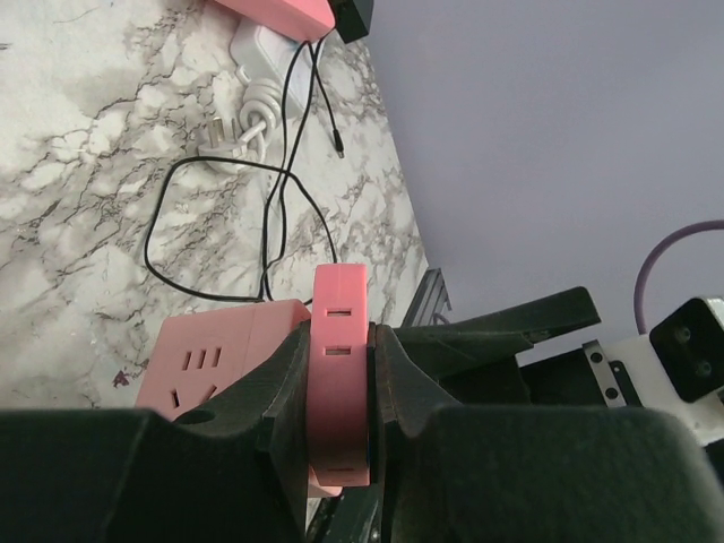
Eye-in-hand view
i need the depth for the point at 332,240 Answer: Roughly 48.0 centimeters.
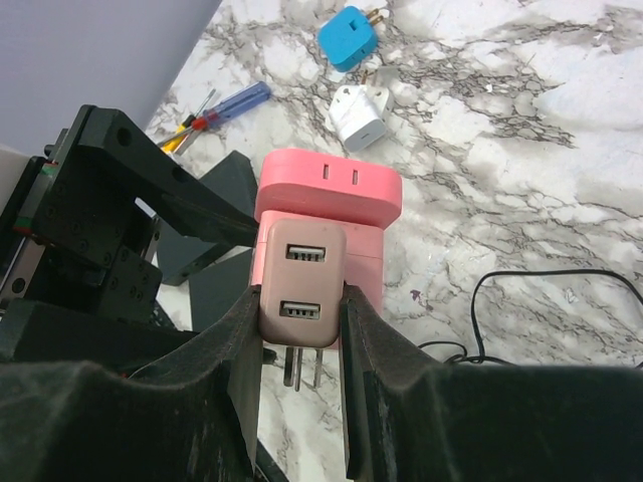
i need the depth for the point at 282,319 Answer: Roughly 12.4 centimeters.
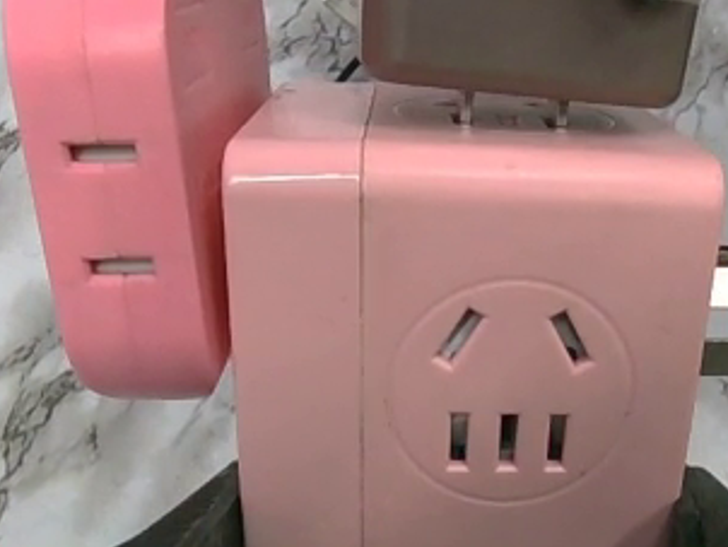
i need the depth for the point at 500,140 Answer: Roughly 11.3 centimeters.
